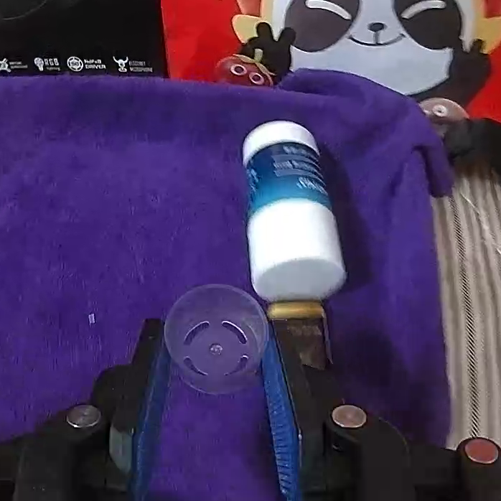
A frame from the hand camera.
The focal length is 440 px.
Q1. Do you know how wide the small white-capped container is?
[A] 1.3 in
[B] 2.3 in
A1. A

Q2. What's the camera depth reading for the purple towel at (105, 197)?
[A] 20.5 in
[B] 13.3 in
[C] 8.6 in
A2. C

Q3. I want to know how far the purple towel at (105, 197) is from the small white-capped container at (292, 232).
[A] 7.9 in
[B] 4.1 in
A3. B

